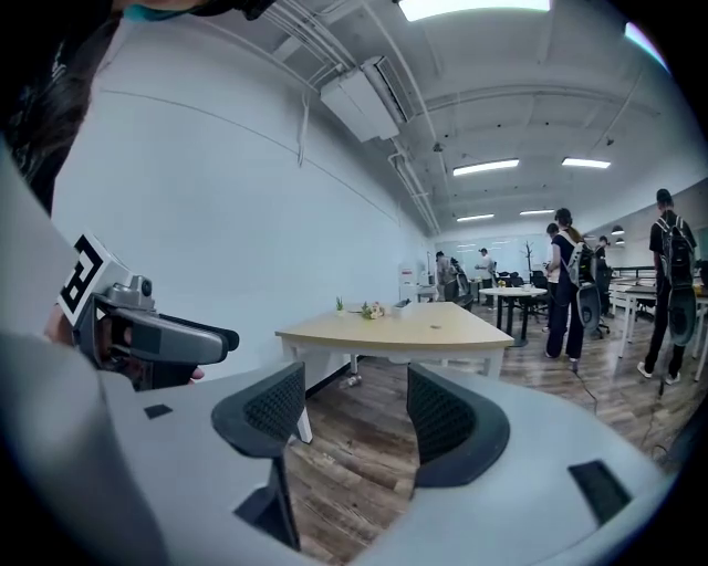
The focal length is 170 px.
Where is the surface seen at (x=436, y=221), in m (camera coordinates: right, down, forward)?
(2.749, -1.980, 4.930)

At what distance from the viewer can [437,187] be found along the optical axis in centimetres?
417.2

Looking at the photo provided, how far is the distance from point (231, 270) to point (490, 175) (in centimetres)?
555.9

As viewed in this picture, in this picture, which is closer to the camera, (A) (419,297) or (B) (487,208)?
(A) (419,297)

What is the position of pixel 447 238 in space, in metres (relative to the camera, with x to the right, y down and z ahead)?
(3.195, -1.477, 5.054)

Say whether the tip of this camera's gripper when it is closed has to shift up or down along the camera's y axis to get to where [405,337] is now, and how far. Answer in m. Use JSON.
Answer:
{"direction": "down", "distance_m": 0.168}

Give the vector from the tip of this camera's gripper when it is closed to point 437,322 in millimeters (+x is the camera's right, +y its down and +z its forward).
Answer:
(445, 152, 683)

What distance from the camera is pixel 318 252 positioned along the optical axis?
1.472m

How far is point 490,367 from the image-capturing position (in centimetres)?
47.8

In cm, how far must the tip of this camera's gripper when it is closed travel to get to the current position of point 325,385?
167.4

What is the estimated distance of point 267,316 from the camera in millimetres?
1046

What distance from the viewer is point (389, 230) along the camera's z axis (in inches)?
117.21

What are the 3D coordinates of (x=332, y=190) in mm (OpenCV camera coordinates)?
(-215, -1004, 1687)

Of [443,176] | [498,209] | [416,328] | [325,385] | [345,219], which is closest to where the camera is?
[416,328]

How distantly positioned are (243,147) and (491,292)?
3148 millimetres

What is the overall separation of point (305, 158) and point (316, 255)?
38.46 inches

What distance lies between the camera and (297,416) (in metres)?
0.080

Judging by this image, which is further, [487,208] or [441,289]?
[487,208]

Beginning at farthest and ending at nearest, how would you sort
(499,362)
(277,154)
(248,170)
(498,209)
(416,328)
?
(498,209)
(277,154)
(248,170)
(416,328)
(499,362)

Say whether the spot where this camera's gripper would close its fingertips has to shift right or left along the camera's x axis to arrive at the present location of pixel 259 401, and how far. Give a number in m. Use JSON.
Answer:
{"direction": "left", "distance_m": 0.031}

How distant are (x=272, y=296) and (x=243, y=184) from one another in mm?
804

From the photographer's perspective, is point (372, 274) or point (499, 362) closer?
point (499, 362)

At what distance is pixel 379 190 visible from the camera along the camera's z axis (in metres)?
2.774

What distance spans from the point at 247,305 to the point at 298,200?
0.937 meters

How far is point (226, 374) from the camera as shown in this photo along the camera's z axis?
771 mm

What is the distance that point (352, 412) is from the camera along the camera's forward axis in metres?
1.090

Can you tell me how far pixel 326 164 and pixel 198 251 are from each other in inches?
61.65
